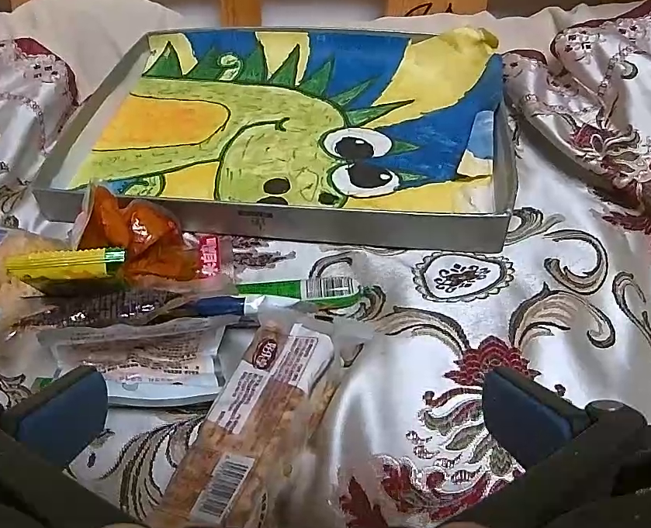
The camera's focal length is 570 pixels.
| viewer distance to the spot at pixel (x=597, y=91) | 45 centimetres. |
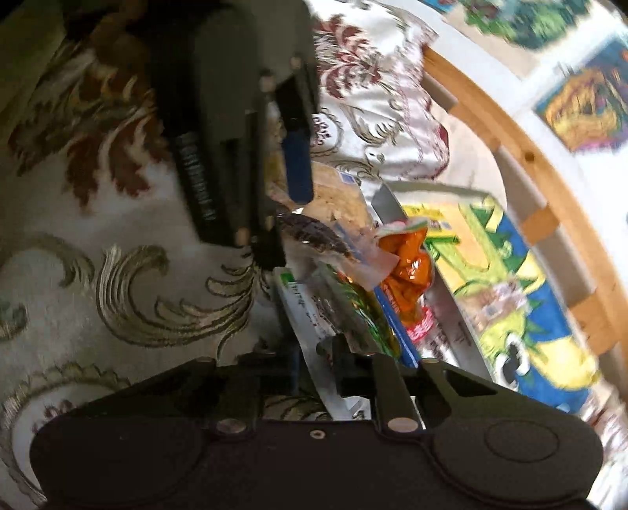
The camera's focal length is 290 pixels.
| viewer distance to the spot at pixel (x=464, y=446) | 5 centimetres. |
